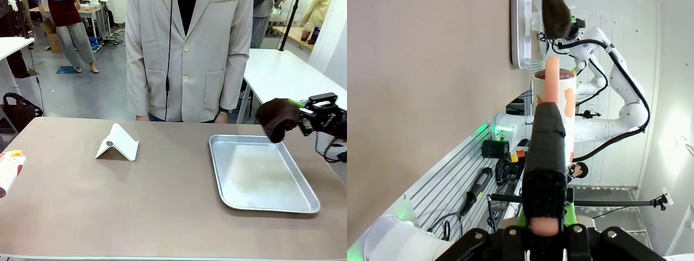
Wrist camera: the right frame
Can you tell how far the surface at (639, 184) is from the camera? Tell me briefly.
Somewhere near 3.98 metres.
Can you tell how far the surface at (536, 240) is from the camera? Tell me briefly.
Somewhere near 0.10 metres.
Can you tell how far the surface at (658, 148) is from the camera? Tell me briefly.
Somewhere near 3.30 metres.
